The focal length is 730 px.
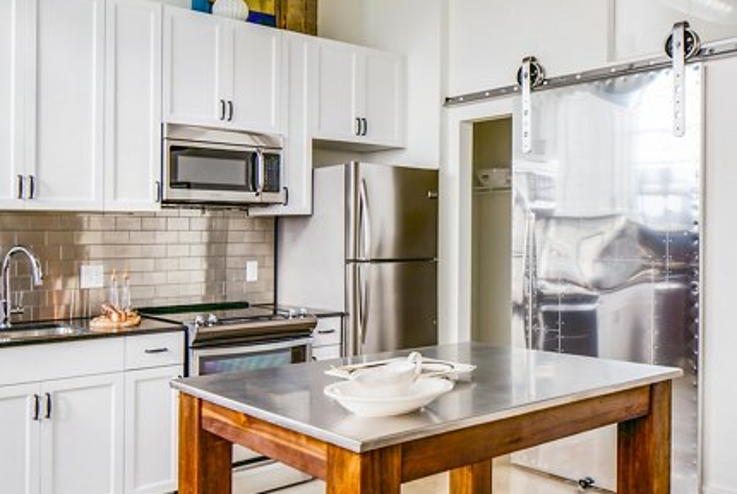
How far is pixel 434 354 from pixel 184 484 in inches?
42.3

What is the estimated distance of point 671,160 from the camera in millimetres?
3860

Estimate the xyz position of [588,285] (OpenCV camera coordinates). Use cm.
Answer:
(124, 21, 421)

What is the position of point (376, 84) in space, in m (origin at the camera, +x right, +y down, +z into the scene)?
(0.05, -1.10, 4.89)

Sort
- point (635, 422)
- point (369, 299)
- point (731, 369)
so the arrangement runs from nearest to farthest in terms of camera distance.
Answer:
point (635, 422) → point (731, 369) → point (369, 299)

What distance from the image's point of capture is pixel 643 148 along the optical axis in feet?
13.0

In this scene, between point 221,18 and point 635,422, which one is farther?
point 221,18

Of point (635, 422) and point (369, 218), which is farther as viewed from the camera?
point (369, 218)

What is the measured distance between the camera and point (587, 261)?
13.8ft

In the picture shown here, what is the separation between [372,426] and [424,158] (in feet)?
11.0

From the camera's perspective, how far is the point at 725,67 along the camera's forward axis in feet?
12.1

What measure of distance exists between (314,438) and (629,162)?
2.86m

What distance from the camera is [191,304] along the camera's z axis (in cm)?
444

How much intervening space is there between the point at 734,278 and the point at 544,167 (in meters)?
1.20

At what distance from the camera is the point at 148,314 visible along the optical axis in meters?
4.14

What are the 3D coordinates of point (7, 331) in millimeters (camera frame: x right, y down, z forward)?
(-1762, 416, 3459)

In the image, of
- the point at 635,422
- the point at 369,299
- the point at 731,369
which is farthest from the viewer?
the point at 369,299

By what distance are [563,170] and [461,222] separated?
0.81 m

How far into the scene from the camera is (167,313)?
4254 mm

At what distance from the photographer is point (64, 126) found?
11.4ft

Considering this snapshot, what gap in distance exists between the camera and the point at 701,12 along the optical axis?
3.93 m

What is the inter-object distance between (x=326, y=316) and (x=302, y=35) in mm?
1744

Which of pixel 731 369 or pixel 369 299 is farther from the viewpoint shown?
pixel 369 299
